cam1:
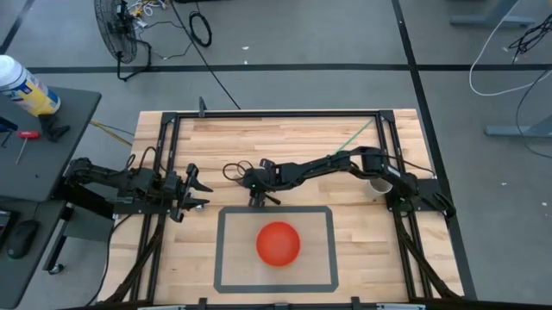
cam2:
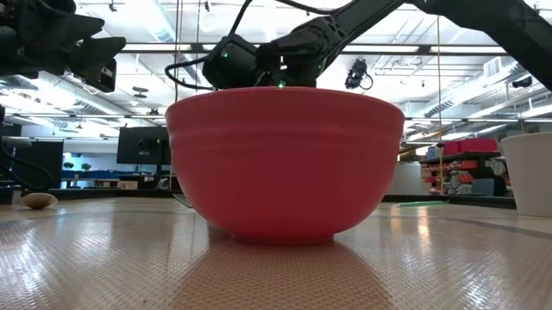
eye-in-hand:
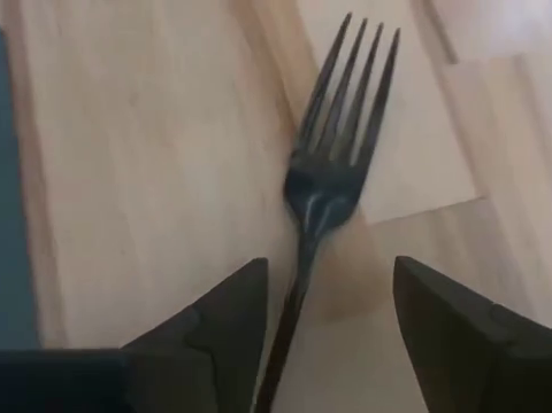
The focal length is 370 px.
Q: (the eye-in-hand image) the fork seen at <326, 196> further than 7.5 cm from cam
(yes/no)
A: yes
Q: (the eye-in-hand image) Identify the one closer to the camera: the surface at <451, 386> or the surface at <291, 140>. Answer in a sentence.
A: The surface at <451, 386> is in front.
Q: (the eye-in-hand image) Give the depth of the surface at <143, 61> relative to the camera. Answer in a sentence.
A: That's 11.7 cm.
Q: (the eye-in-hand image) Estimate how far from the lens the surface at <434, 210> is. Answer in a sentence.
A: The surface at <434, 210> sits about 11.2 cm away.
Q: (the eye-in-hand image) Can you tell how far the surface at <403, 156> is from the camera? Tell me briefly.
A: Around 11.5 cm.
